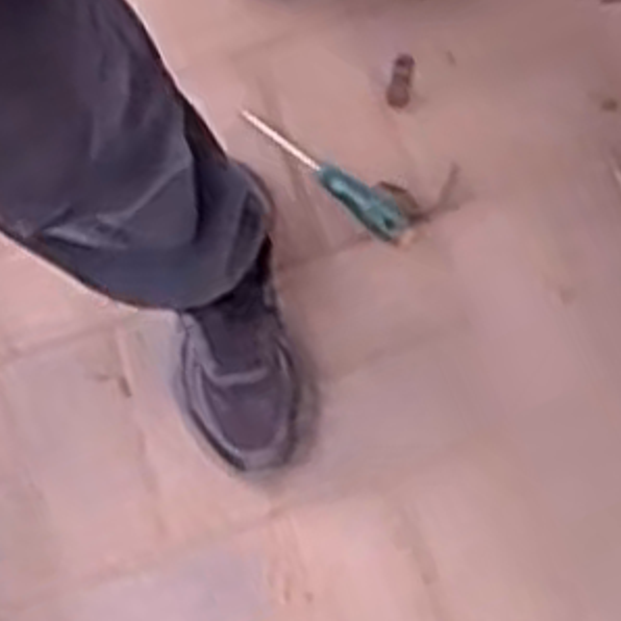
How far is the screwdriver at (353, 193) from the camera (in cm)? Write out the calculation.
Edges: (247, 110), (401, 241)
Physical size across the line of sight ≈ 17.9 cm
Apparent size = √((401 - 247)² + (241 - 110)²) = 202 px
Focal length ≈ 1430 px
Distance from the camera = focal length × physical size / apparent size = 1430 × 17.9 / 202 = 126.7 cm
